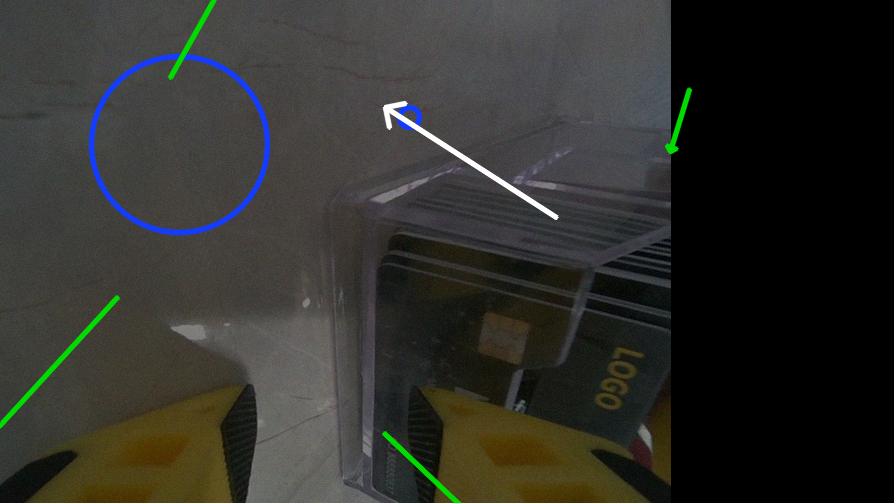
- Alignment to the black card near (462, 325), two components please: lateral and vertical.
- Right: 2.6 centimeters, then up: 2.3 centimeters.
